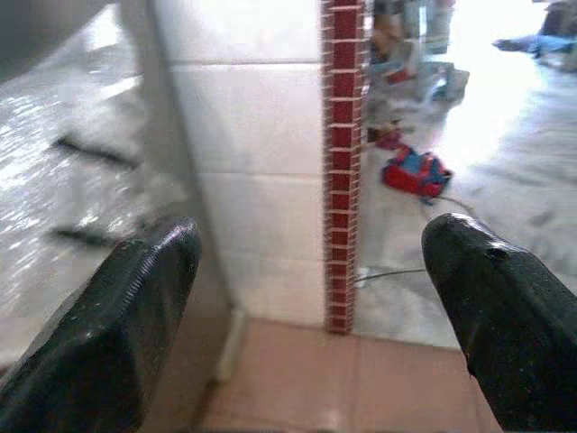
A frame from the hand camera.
The spot at pixel (x=410, y=419) or the spot at pixel (x=425, y=336), which one's closer?
Answer:
spot at pixel (x=410, y=419)
The spot at pixel (x=506, y=245) or the spot at pixel (x=224, y=126), which one's closer?
Answer:
spot at pixel (x=506, y=245)
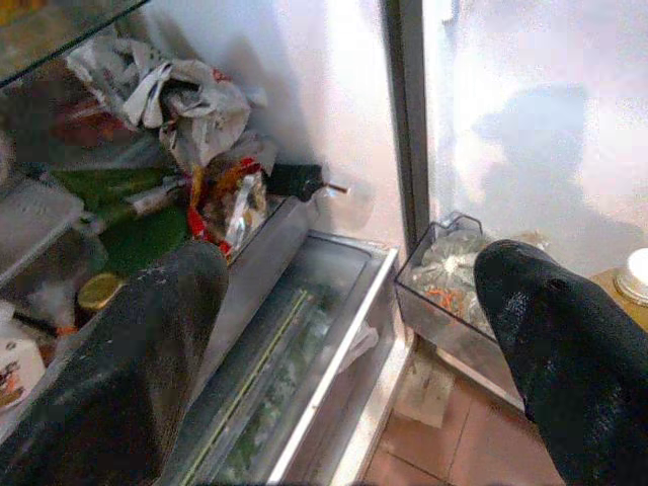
The crisper drawer at (x=305, y=335) or the spot at pixel (x=576, y=320), which one's closer?
Answer:
spot at pixel (x=576, y=320)
The spot at pixel (x=602, y=66) or the spot at pixel (x=340, y=89), which one's closer?
Answer:
spot at pixel (x=602, y=66)
